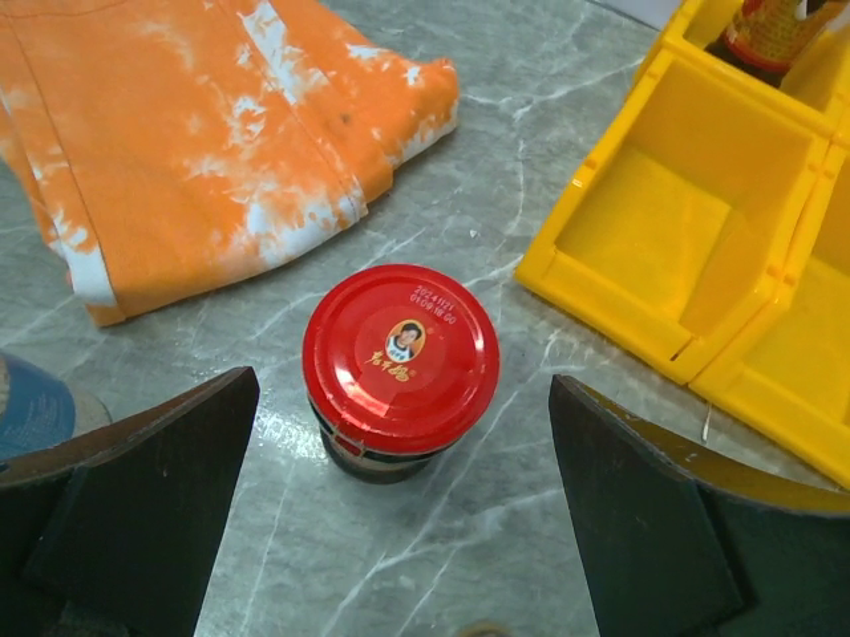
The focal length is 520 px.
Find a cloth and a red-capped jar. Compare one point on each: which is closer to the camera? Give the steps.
Cloth: at (190, 142), depth: about 31.5 cm
Red-capped jar: at (400, 361), depth: about 17.4 cm
Compare the depths: 17.4 < 31.5
Answer: red-capped jar
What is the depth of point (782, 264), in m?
0.277
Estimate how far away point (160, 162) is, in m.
0.305
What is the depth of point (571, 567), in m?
0.280
